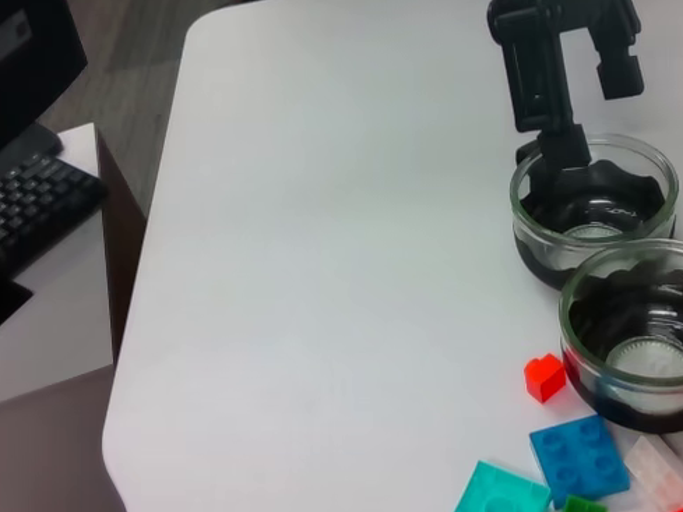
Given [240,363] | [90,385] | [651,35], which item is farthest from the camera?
[90,385]

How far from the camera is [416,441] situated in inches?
14.83

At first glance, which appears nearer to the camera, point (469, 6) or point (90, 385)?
point (469, 6)

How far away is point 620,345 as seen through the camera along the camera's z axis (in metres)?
0.382

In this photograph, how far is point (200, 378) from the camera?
43.1 cm

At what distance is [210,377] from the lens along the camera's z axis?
16.95 inches

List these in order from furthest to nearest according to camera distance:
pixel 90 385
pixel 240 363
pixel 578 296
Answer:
pixel 90 385 → pixel 240 363 → pixel 578 296

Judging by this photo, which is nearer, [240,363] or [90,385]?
[240,363]

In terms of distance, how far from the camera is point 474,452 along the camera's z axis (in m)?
0.367

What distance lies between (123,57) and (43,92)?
1.421 meters

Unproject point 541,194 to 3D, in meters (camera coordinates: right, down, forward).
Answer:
(0.100, -0.031, 0.419)

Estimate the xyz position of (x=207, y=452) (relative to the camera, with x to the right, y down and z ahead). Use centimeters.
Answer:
(-6.2, 9.1, 40.1)

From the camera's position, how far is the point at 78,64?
0.879 m

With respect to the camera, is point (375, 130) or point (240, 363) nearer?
point (240, 363)

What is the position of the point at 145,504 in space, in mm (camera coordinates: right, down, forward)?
(-88, 112, 390)

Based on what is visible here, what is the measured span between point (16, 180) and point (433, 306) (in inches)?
23.55

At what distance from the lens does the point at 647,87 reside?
1.635 feet

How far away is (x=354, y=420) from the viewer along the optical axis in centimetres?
39.2

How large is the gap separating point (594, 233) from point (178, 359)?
22.2cm

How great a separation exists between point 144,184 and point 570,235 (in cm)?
150.9

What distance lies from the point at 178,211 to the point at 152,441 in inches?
6.34

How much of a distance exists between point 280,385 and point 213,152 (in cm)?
19.9

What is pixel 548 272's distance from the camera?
0.400 m
